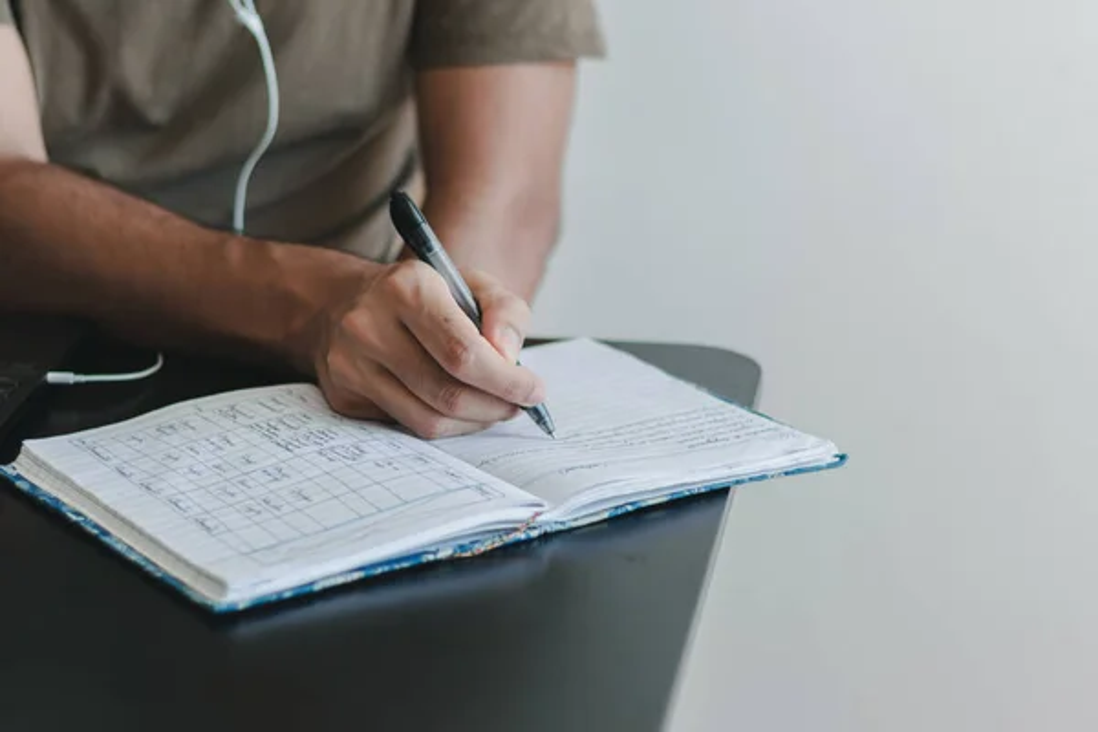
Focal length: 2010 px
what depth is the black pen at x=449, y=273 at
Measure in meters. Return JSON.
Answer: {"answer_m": 0.91}
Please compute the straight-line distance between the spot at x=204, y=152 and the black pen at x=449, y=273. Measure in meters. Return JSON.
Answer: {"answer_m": 0.35}
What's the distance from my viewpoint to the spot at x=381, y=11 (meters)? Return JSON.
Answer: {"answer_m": 1.24}
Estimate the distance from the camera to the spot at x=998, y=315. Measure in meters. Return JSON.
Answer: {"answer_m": 1.35}
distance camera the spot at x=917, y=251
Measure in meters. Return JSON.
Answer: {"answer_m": 1.36}
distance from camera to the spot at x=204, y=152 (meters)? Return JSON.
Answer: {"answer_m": 1.22}
